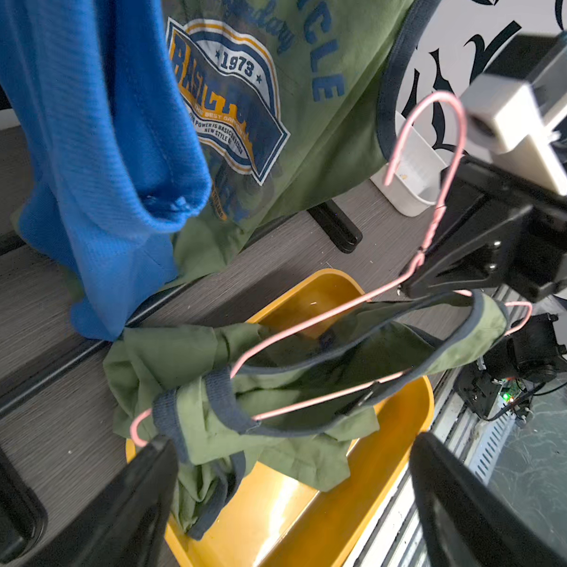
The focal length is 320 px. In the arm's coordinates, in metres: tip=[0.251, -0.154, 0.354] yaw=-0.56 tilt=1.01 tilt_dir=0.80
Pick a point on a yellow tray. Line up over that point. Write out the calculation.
Yellow tray: pixel (284, 524)
Spot straight below the gripper: (214, 457)
Error right in the image: about 0.110 m
Error up in the image: about -0.066 m
Image right, in the arm's axes = (cos(yaw), sin(yaw)) = (cos(-0.56), sin(-0.56)) = (0.847, -0.531)
Image up, in the arm's axes = (-sin(yaw), cos(yaw)) = (0.531, 0.847)
Move = error right * image right + error up * image up = 0.110 * (0.847, -0.531) + (-0.066) * (0.531, 0.847) = (0.058, -0.114) m
New position = tip + move = (0.251, -0.154) + (0.058, -0.114) = (0.309, -0.268) m
Length of the move = sqrt(0.058^2 + (-0.114)^2) = 0.128 m
Lined up before the move (within 0.02 m)? 0.128 >= 0.02, so no
